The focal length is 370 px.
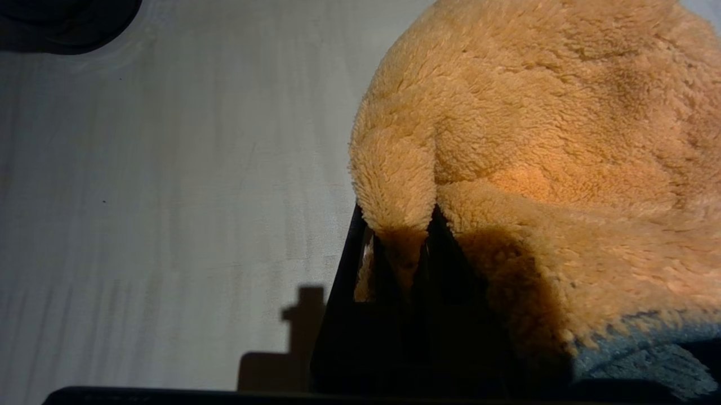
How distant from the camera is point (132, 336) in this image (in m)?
0.143

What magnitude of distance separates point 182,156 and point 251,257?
0.058m

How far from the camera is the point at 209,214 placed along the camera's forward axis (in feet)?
0.500

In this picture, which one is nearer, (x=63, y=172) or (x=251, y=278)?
(x=251, y=278)

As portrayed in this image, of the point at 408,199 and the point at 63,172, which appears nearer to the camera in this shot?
the point at 408,199

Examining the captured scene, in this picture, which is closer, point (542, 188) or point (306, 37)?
point (542, 188)

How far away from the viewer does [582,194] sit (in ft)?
0.399

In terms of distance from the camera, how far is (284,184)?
5.94 inches

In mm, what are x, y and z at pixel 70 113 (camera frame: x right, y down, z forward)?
(-144, -46, 178)

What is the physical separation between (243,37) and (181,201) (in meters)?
0.084

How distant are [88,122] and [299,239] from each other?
12.4cm

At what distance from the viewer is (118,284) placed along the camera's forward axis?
15.0 cm

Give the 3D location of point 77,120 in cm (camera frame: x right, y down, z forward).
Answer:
(-13.9, -4.3, 17.7)

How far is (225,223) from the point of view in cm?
15.0

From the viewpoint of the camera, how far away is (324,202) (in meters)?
0.146

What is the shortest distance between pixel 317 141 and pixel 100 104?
114 mm

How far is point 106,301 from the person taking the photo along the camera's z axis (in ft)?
0.488

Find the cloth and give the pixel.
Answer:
(507, 112)
